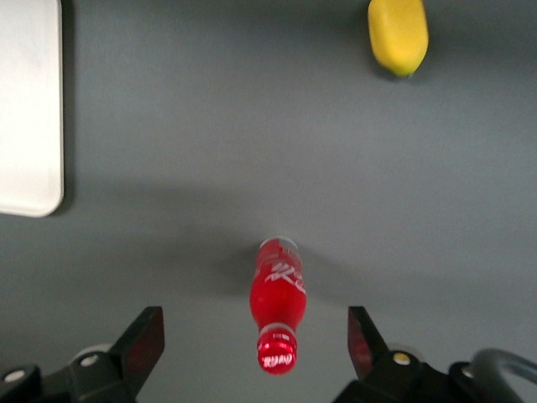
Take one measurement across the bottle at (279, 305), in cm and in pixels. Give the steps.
Real size: about 4.8 cm
Edges: (250, 305), (305, 305)
Apparent size = 305 - 250 = 55 px
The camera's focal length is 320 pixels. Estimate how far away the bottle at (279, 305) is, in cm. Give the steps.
Depth = focal length * real size / apparent size = 320 * 4.8 / 55 = 27.9 cm
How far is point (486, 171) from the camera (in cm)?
37.3
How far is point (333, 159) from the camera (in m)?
0.372
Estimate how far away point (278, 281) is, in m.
0.282
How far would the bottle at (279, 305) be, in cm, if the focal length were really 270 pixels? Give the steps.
Depth = focal length * real size / apparent size = 270 * 4.8 / 55 = 23.6 cm
